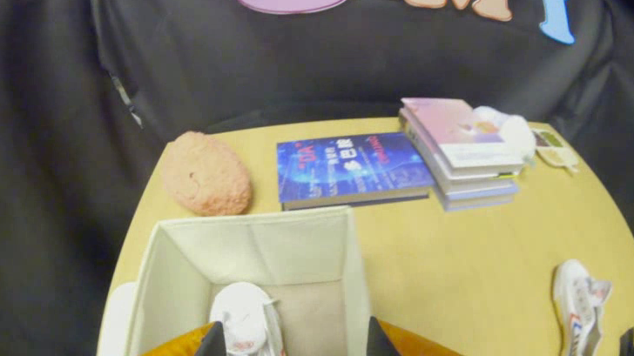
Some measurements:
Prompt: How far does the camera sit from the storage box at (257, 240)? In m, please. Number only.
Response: 0.282

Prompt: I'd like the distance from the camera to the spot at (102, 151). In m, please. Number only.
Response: 0.556

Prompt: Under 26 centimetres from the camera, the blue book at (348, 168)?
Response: No.

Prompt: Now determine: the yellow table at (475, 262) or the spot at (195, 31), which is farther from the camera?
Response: spot at (195, 31)

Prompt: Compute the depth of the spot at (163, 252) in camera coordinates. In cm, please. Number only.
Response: 25.6

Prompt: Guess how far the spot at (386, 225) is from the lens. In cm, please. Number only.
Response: 44.2

